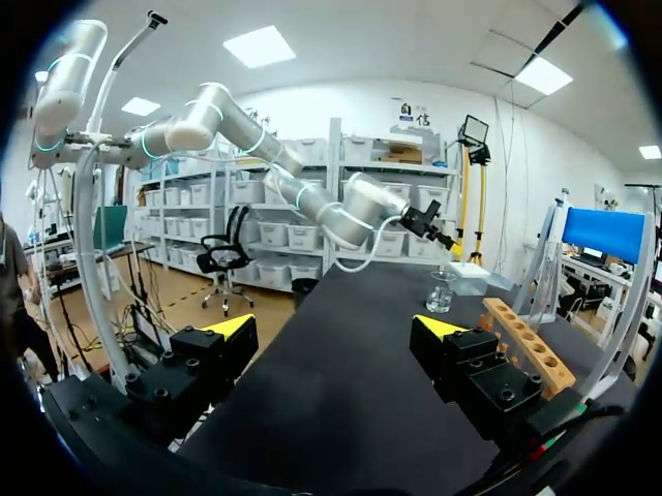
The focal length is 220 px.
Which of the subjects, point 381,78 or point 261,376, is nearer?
point 261,376

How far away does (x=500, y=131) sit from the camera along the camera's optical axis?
190.0cm

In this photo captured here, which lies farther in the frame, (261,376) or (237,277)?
(237,277)

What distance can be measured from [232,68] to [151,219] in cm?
258.2

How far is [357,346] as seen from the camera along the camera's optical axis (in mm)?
329

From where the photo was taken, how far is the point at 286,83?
2.308 metres

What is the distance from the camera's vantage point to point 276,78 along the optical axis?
2.167 metres

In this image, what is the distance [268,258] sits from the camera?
7.687ft

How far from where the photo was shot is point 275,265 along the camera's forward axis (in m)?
2.166

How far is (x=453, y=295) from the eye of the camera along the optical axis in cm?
52.9

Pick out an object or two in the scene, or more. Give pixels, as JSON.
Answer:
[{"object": "rack", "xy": [523, 346]}, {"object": "beaker", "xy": [441, 292]}]

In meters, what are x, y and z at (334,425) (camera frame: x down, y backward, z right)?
(0.198, -0.173, -0.001)

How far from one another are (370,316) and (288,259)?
1.985 meters

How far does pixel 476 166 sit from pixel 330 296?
2.435 metres

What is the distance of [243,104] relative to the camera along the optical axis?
2491mm

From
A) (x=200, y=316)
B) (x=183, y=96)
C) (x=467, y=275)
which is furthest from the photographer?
(x=183, y=96)

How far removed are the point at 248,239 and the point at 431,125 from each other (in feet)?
7.921

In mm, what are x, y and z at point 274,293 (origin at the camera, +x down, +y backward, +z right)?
(571, -2258, -657)
